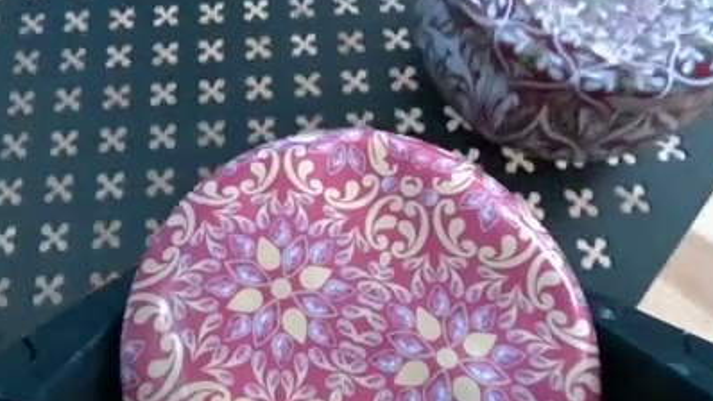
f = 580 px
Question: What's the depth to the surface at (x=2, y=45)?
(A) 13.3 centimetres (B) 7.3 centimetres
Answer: (A) 13.3 centimetres

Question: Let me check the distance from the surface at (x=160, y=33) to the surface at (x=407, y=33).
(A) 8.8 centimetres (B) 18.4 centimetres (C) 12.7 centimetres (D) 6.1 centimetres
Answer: (D) 6.1 centimetres

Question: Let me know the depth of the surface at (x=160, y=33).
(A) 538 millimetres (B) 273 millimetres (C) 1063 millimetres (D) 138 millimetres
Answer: (D) 138 millimetres

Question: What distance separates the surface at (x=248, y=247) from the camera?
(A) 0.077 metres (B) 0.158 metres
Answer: (A) 0.077 metres

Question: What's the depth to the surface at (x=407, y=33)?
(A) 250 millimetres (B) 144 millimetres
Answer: (B) 144 millimetres

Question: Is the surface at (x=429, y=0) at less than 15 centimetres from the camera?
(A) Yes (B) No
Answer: (A) Yes

